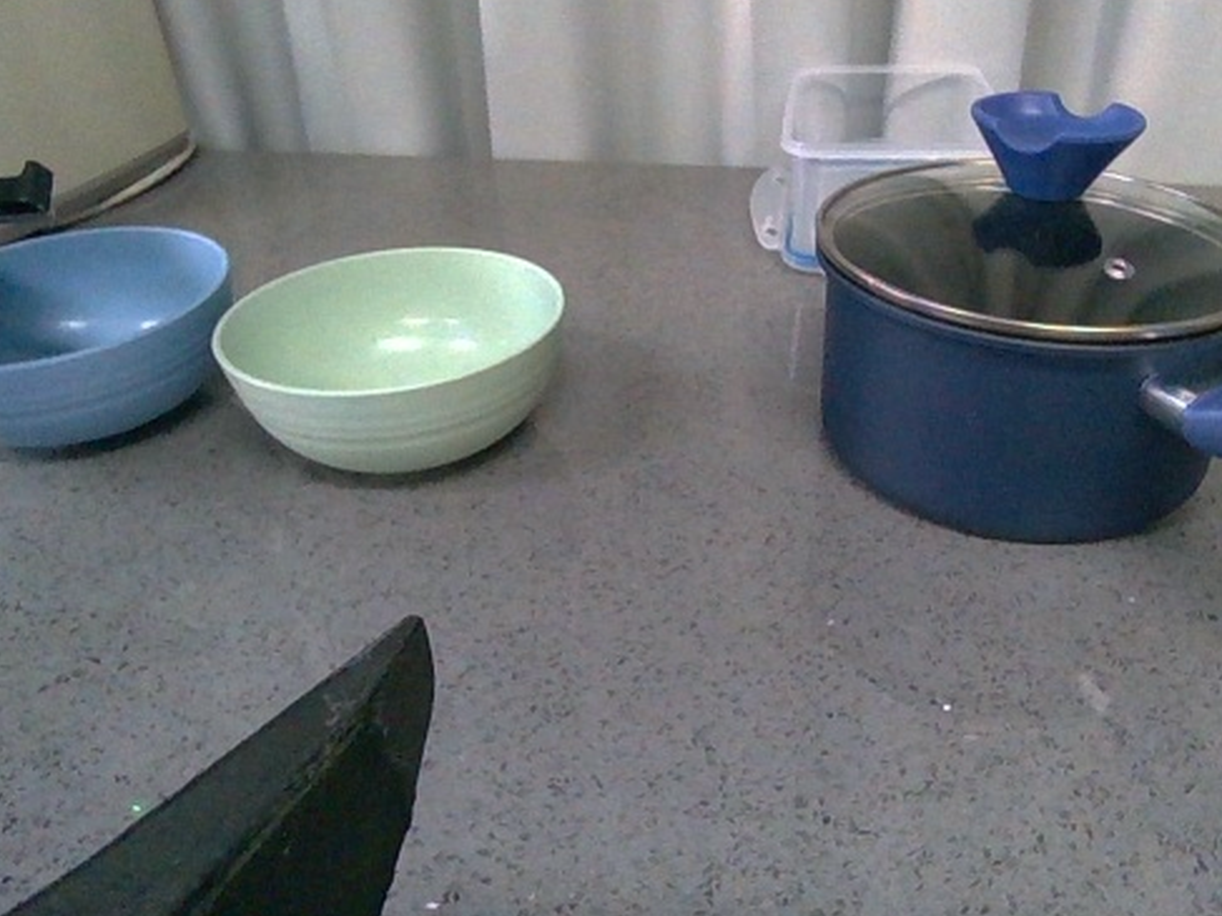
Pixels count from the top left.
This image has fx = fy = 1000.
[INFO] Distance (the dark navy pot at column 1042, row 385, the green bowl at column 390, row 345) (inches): 11.5
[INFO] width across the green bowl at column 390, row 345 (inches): 4.6
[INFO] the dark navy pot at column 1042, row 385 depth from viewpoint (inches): 12.9
